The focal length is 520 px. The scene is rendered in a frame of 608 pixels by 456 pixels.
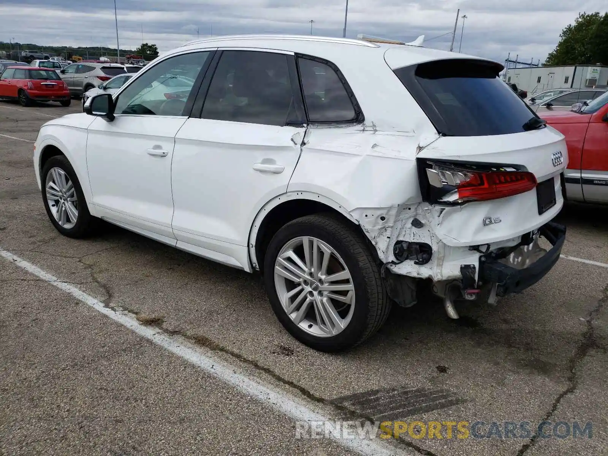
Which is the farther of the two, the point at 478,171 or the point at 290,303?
the point at 290,303

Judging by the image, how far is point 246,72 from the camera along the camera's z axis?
356cm

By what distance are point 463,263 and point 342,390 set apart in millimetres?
961

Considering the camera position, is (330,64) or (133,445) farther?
(330,64)

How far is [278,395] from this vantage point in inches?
110

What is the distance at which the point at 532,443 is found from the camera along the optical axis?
8.20 ft

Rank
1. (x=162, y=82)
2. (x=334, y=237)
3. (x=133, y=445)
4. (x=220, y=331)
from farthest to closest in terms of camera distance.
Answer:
(x=162, y=82) > (x=220, y=331) > (x=334, y=237) > (x=133, y=445)

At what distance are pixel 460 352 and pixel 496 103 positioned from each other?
5.18 ft

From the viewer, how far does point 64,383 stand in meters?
2.85

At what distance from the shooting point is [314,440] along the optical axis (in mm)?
2482

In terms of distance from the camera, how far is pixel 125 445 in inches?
95.3

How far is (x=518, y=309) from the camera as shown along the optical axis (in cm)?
393

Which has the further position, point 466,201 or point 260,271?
point 260,271

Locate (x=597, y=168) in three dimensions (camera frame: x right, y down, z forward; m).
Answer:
(3.18, -0.64, 5.59)

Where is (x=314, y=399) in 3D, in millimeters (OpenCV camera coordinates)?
(56, 925, 2787)

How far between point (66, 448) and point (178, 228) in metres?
1.77

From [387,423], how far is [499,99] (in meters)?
2.06

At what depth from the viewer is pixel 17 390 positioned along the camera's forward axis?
2.79m

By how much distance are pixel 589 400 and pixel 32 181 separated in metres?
7.79

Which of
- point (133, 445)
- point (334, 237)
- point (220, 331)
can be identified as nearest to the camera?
point (133, 445)

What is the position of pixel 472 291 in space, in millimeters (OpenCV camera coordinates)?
(908, 340, 2777)

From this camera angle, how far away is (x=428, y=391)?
9.43 feet

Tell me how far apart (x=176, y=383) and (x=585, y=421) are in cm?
218
